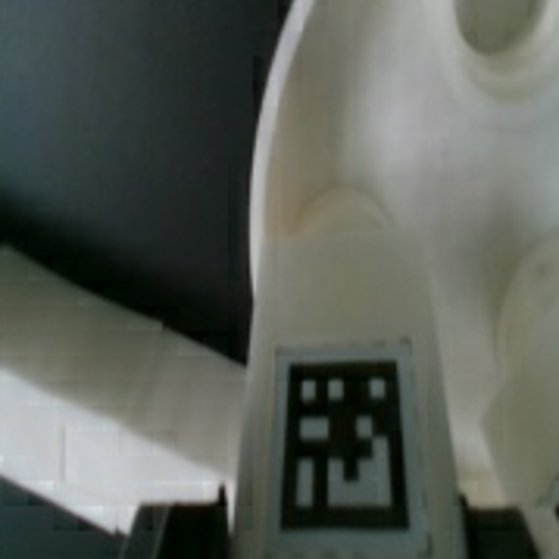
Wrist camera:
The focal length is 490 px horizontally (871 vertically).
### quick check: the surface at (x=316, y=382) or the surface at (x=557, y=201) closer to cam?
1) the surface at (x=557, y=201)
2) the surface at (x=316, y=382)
2)

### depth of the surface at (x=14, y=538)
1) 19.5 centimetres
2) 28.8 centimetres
1)

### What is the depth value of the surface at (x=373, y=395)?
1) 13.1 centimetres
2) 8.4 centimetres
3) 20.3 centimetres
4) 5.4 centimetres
2)

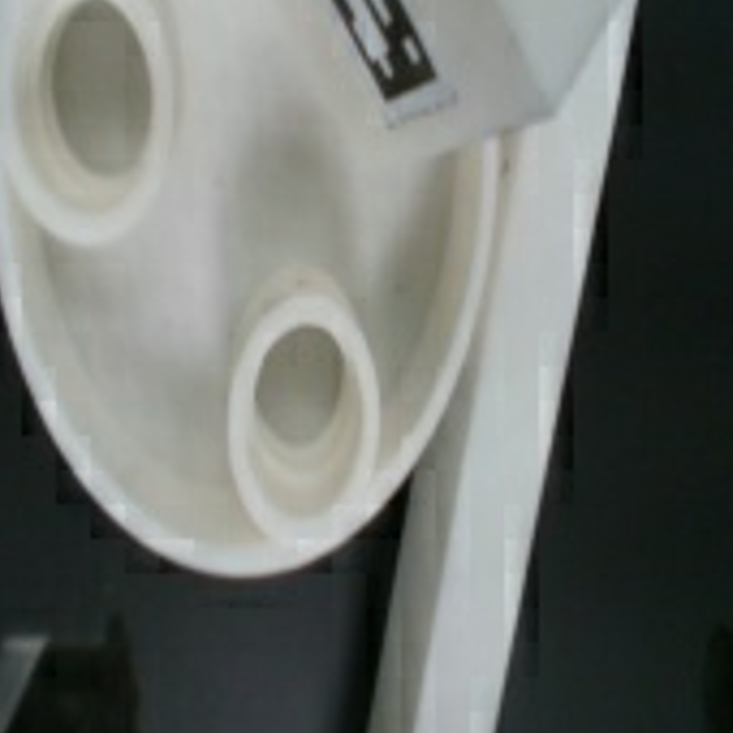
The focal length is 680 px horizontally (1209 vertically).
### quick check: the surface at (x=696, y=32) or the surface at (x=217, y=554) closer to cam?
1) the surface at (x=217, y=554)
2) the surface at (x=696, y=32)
1)

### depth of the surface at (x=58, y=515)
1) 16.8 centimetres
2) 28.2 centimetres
1)

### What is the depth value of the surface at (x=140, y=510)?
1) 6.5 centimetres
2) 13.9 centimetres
2)

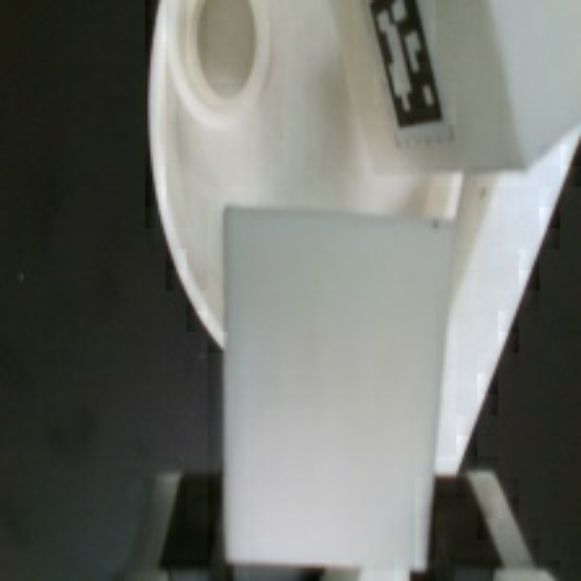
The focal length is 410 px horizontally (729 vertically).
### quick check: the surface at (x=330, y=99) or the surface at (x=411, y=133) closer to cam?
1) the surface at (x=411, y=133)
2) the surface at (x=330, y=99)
1)

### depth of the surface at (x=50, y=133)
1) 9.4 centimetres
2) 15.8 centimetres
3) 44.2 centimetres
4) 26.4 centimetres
2)

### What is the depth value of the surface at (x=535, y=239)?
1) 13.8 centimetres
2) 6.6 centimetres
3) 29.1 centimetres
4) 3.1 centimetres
1)

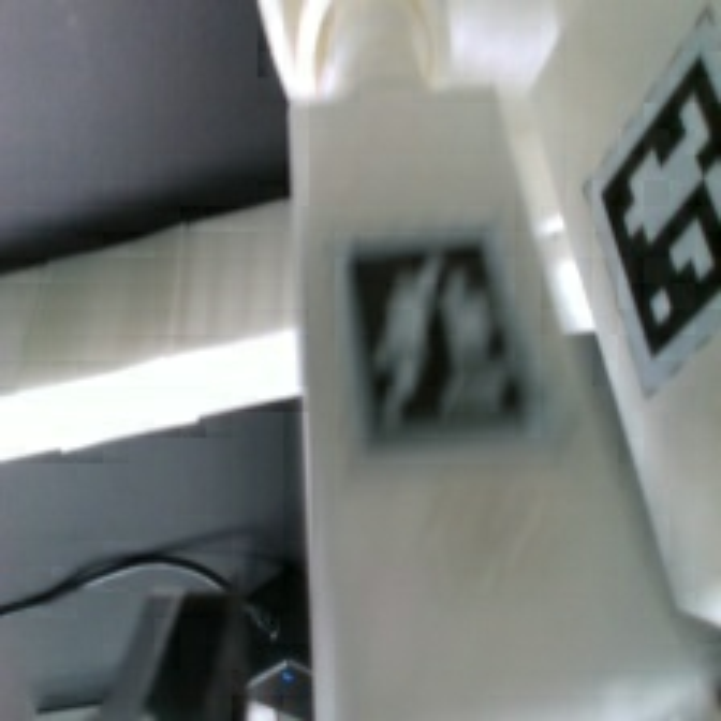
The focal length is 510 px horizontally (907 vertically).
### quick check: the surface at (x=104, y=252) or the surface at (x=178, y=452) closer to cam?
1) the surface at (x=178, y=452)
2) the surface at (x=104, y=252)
2)

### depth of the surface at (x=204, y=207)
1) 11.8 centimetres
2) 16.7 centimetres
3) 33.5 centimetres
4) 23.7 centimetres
2)

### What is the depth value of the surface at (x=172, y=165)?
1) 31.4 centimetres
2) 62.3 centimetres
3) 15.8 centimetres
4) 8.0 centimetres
3)

